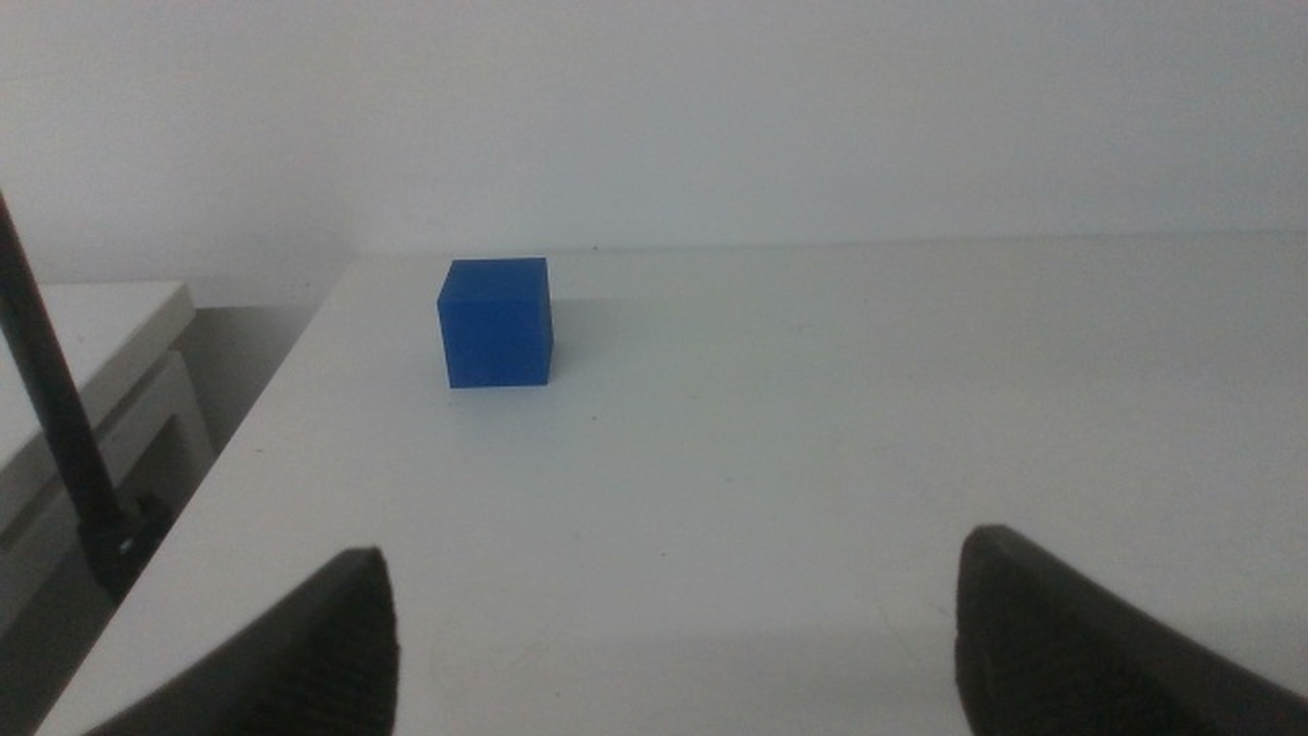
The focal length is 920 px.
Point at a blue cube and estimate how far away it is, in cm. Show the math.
Position in the image: (497, 322)
Opposite edges: (493, 261), (497, 388)
Apparent size = √((497 − 493)² + (388 − 261)²) = 127 px
True size ≈ 7.1 cm
Depth = focal length × true size ÷ apparent size = 920 × 7.1 ÷ 127 = 51.4 cm
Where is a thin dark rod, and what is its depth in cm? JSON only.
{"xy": [60, 442], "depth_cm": 45.0}
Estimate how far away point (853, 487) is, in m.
0.41
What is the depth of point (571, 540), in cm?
38.4
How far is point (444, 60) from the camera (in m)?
0.59
